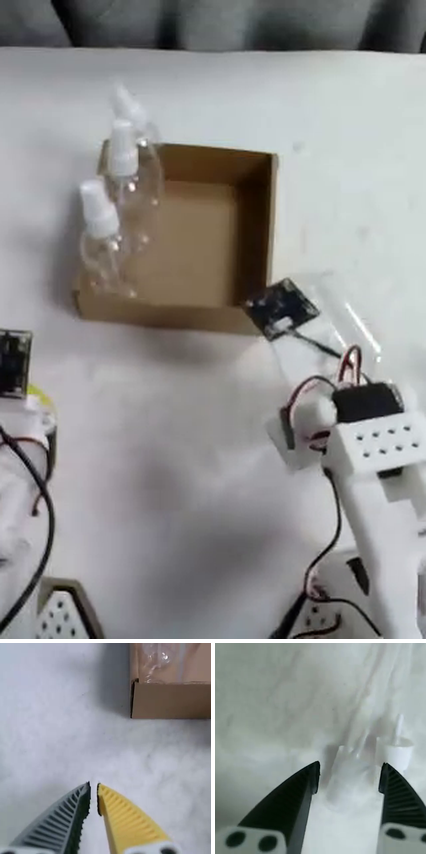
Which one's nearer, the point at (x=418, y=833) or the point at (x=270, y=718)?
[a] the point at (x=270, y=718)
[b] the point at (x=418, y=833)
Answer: b
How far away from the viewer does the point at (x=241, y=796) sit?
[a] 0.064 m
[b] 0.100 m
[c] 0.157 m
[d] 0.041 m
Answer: c
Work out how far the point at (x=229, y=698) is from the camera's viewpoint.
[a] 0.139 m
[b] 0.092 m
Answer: a
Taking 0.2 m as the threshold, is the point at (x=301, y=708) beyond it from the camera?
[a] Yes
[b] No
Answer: b
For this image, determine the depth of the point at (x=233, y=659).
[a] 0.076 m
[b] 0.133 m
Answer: b
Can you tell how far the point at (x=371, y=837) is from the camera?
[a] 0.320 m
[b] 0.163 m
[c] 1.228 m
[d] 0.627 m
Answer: b
